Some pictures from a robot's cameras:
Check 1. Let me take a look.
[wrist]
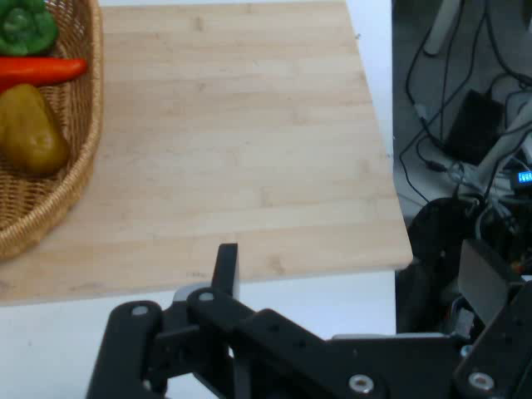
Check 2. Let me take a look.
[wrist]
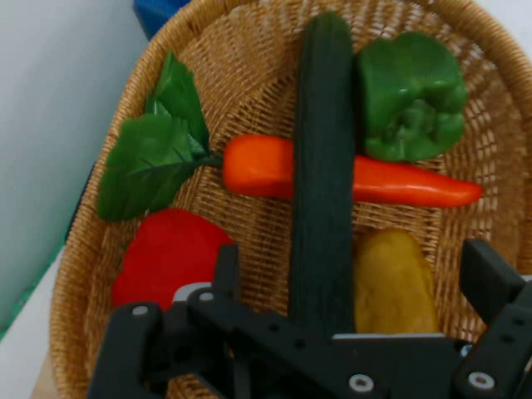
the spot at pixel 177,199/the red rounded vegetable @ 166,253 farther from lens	The spot at pixel 177,199
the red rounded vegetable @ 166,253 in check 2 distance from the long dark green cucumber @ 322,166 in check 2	106 millimetres
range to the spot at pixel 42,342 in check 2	346 millimetres
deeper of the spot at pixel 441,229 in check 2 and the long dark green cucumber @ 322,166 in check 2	The spot at pixel 441,229 in check 2
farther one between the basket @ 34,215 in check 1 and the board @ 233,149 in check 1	The board
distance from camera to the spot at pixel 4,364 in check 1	413 millimetres
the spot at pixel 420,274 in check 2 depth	292 millimetres
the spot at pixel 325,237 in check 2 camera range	286 millimetres
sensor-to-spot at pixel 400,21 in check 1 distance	1902 millimetres
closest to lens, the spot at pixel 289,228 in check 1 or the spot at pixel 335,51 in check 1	The spot at pixel 289,228 in check 1
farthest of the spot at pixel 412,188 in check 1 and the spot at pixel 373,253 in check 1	The spot at pixel 412,188 in check 1
